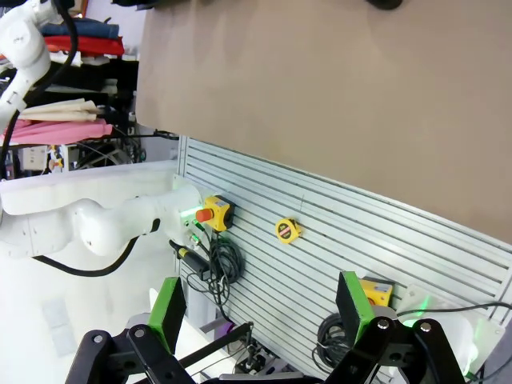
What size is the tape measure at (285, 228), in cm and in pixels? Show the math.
True size ≈ 5.6 cm
Opposite edges: (280, 220), (293, 239)
Size in pixels = √((293 - 280)² + (239 - 220)²) = 23 px
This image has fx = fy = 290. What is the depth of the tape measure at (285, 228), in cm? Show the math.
Distance from the camera = focal length × true size / size in pixels = 290 × 5.6 / 23 = 70.6 cm
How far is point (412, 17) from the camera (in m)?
0.309
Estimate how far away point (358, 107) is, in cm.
40.2
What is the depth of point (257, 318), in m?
0.845
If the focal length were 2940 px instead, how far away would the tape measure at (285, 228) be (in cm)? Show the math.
Distance from the camera = focal length × true size / size in pixels = 2940 × 5.6 / 23 = 715.8 cm
